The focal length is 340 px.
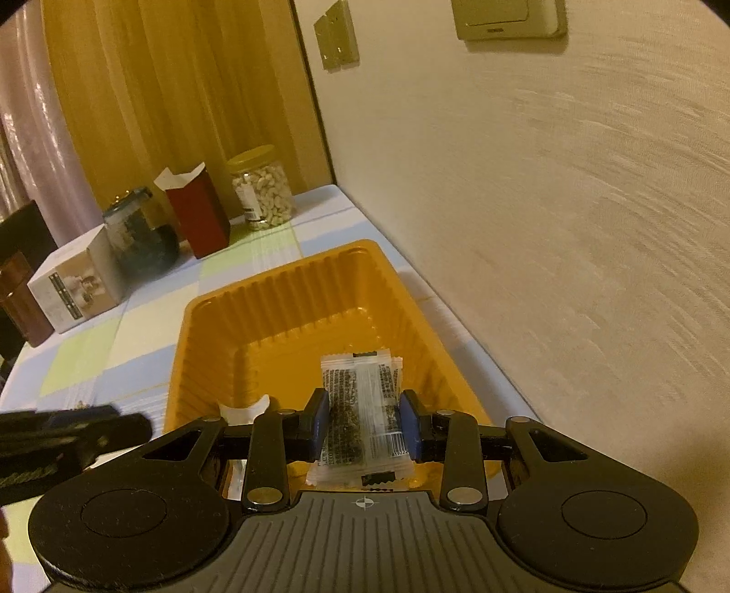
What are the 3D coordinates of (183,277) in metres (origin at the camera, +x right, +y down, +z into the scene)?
(-0.314, -0.068, 0.540)

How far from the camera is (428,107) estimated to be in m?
0.24

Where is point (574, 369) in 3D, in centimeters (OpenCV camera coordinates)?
(13.2, 3.3, 18.4)

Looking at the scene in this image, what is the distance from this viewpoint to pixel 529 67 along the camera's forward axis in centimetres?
12.3

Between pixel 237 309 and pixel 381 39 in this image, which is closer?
pixel 381 39

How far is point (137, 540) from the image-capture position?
0.04 metres

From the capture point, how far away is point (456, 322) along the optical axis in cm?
34.1

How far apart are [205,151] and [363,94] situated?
0.39 metres

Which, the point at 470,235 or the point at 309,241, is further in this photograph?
the point at 309,241

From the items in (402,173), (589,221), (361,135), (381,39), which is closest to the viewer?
(589,221)

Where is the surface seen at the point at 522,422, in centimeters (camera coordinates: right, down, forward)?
(4.4, 3.0, 8.5)

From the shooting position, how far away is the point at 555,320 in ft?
0.62

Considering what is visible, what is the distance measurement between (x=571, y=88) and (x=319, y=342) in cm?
30.9

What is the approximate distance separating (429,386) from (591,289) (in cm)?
13.0

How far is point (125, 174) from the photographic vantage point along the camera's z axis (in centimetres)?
53.3

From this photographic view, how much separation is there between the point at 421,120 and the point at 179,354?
0.976ft

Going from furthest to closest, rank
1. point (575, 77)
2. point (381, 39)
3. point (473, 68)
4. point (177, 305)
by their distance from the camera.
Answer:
1. point (177, 305)
2. point (381, 39)
3. point (473, 68)
4. point (575, 77)

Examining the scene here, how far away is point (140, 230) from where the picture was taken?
514 mm

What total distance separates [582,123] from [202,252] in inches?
23.69

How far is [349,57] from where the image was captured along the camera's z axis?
1.077ft

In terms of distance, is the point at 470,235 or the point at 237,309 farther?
the point at 237,309

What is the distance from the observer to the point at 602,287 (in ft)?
0.47

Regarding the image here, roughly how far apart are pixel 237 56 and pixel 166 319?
50.6 centimetres
